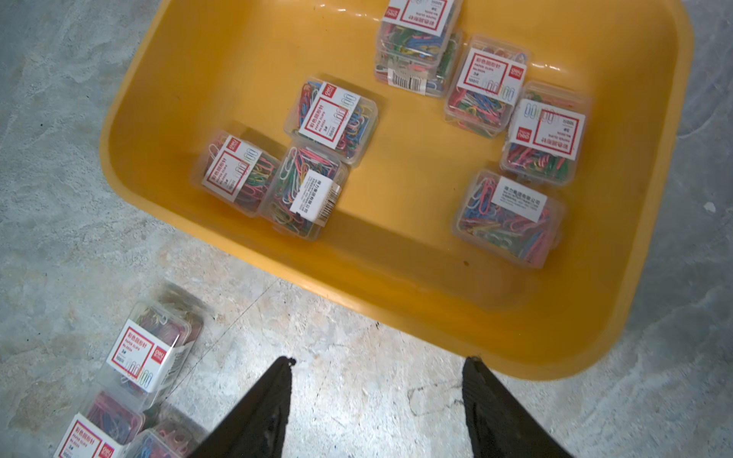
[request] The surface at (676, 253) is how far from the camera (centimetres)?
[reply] Around 20.3 cm
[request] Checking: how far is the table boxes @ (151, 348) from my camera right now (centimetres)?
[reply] Around 20.7 cm
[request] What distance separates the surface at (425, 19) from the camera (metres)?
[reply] Around 0.196 m
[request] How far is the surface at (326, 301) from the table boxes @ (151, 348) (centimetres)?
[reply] Around 14.3 cm
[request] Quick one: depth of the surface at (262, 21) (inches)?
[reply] Around 10.4 in
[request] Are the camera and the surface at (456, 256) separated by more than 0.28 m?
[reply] No
